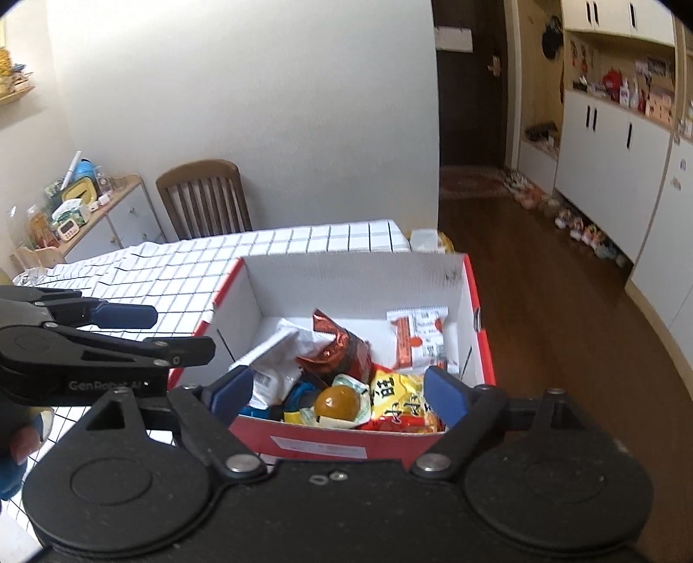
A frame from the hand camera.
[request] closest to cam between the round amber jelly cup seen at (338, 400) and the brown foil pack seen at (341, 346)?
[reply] round amber jelly cup
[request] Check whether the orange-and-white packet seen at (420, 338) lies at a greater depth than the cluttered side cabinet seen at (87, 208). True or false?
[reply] False.
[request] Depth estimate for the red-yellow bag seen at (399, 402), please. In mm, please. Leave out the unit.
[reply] 266
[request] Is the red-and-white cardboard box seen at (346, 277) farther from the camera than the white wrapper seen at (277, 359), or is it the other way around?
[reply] red-and-white cardboard box
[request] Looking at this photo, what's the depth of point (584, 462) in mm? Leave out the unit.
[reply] 47
